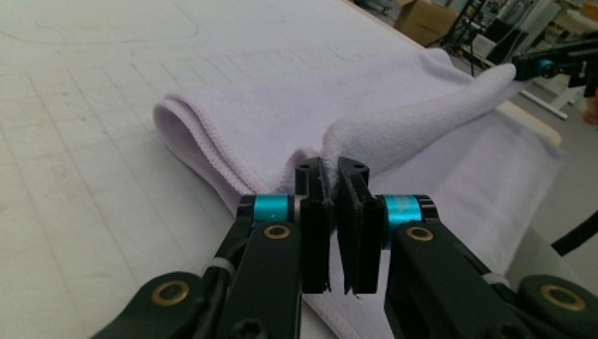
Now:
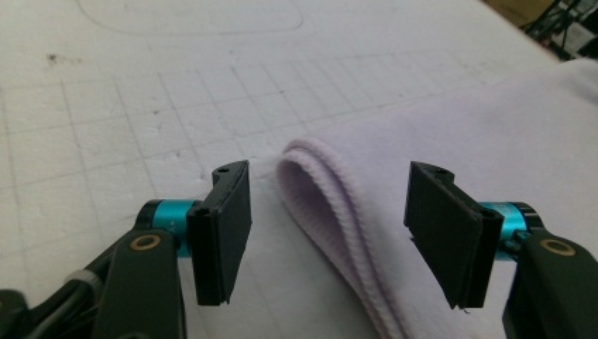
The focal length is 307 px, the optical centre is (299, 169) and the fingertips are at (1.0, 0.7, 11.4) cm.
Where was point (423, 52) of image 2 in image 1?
[305, 49]
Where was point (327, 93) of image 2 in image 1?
[215, 79]
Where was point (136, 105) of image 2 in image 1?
[46, 89]
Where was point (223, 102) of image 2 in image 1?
[123, 86]
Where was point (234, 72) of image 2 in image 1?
[134, 67]
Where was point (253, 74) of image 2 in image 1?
[150, 67]
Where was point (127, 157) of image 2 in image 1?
[39, 122]
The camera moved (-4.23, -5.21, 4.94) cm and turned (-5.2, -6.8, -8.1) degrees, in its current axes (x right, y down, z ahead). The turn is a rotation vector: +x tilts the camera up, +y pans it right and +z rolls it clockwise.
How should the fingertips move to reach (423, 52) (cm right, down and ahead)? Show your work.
In image 1: (305, 49)
Lens distortion: small
Without the rotation = (305, 49) rotated by (5.2, 6.8, 8.1) degrees = (363, 19)
Parallax in x = 363 − 423 = -60 px
Pixels from centre = 363 − 299 = 64 px
Depth = (focal length × move right − pixels from centre × move ahead) ÷ parallax = (307 × (-4.23) − 64 × 4.94) ÷ (-60) = (-1298.61 − 316.16) ÷ (-60) = -1614.77 ÷ (-60) = 26.9 cm
Right of the camera = (x − centre x) × depth ÷ focal length = (423 − 299) × 26.9 ÷ 307 = 10.9 cm
Down from the camera = (y − centre y) × depth ÷ focal length = (52 − 169) × 26.9 ÷ 307 = -10.3 cm
From the fingertips = (right, down, depth) − fingertips = (10.9, -10.3, 26.9) − (1.0, 0.7, 11.4) = (9.9, -11.0, 15.5) cm
Between the fingers? no
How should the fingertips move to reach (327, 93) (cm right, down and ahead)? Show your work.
In image 1: (215, 79)
Lens distortion: small
Without the rotation = (215, 79) rotated by (5.2, 6.8, 8.1) degrees = (266, 42)
Parallax in x = 266 − 327 = -61 px
Pixels from centre = 266 − 299 = -33 px
Depth = (focal length × move right − pixels from centre × move ahead) ÷ parallax = (307 × (-4.23) − (-33) × 4.94) ÷ (-61) = (-1298.61 − (-163.02)) ÷ (-61) = -1135.59 ÷ (-61) = 18.6 cm
Right of the camera = (x − centre x) × depth ÷ focal length = (327 − 299) × 18.6 ÷ 307 = 1.7 cm
Down from the camera = (y − centre y) × depth ÷ focal length = (93 − 169) × 18.6 ÷ 307 = -4.6 cm
From the fingertips = (right, down, depth) − fingertips = (1.7, -4.6, 18.6) − (1.0, 0.7, 11.4) = (0.7, -5.3, 7.2) cm
Between the fingers? no
